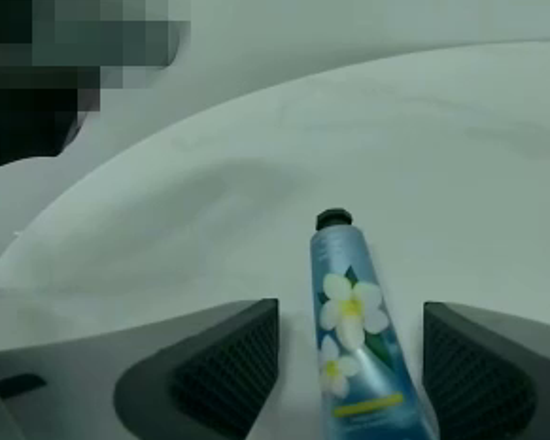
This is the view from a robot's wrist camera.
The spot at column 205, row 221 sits 0.208 m from the camera.
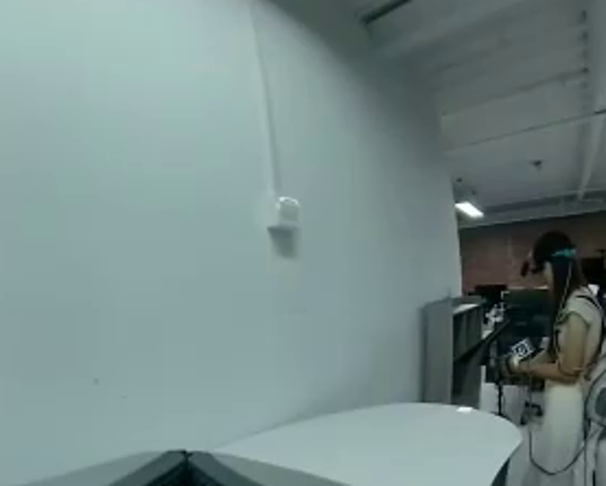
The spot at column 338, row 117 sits 1.300 m from the camera.
